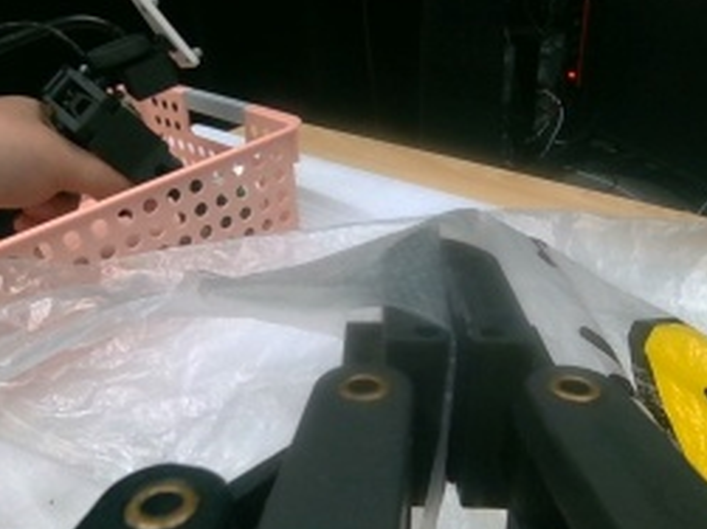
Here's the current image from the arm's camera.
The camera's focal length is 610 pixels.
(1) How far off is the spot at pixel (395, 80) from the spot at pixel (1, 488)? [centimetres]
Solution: About 127.0cm.
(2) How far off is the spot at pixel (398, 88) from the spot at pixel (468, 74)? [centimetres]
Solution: About 20.3cm.
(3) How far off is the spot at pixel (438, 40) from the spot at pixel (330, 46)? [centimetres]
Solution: About 24.3cm.
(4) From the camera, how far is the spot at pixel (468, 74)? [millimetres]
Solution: Close to 1488mm.
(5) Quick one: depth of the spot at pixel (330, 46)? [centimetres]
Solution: That's 140.7cm.
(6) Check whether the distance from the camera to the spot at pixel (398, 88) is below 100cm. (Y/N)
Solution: N
